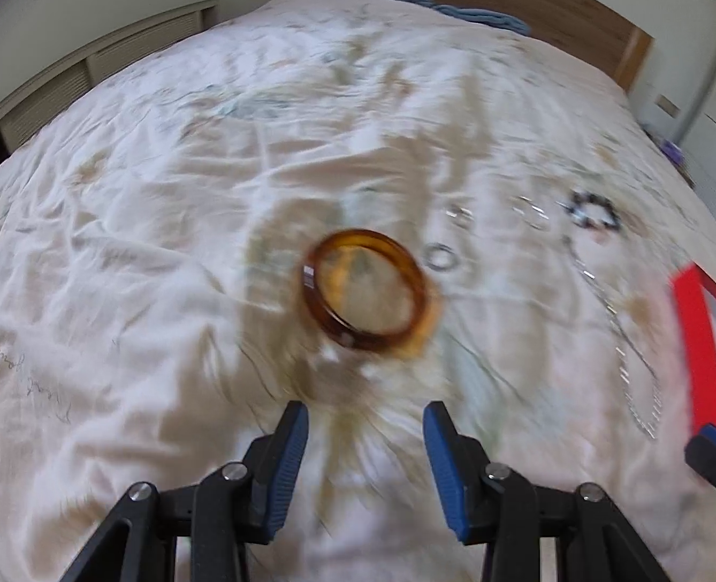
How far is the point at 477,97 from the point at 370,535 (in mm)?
511

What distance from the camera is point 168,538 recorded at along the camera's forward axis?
56mm

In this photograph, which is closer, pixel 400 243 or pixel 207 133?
pixel 400 243

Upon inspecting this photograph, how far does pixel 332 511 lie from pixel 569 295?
22.0 centimetres

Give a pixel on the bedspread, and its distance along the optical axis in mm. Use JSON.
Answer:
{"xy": [130, 284], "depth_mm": 160}

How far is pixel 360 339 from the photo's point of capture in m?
0.169

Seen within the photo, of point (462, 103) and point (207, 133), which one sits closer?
point (207, 133)

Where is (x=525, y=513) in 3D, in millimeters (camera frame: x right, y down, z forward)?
(38, 50, 55)

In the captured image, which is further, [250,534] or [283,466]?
[283,466]

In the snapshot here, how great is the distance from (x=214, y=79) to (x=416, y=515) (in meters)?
0.587

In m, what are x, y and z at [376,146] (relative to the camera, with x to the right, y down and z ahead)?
(0.014, -0.113, 0.239)

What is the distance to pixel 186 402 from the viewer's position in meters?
0.122

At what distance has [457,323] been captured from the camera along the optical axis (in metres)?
0.190

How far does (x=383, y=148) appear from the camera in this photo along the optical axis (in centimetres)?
24.0

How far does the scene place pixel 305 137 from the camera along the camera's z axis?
0.856 feet

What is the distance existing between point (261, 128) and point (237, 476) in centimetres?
28.1

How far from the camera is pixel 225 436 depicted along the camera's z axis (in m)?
0.128

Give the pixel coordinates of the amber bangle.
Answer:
(368,296)

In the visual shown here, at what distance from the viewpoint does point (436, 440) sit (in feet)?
0.316
